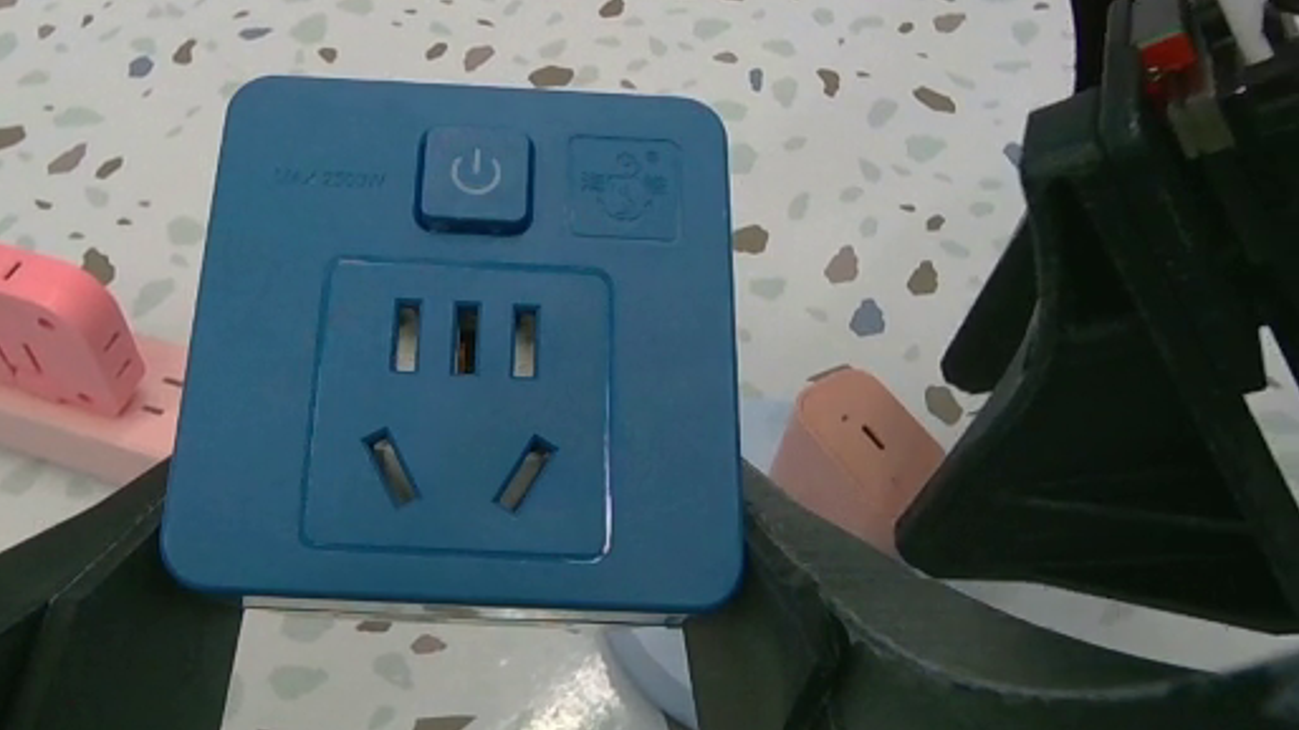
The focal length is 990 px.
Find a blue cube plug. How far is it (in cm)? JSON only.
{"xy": [463, 365], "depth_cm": 10.6}
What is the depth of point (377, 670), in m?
0.293
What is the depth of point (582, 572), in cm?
9.6
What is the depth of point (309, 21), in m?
0.493
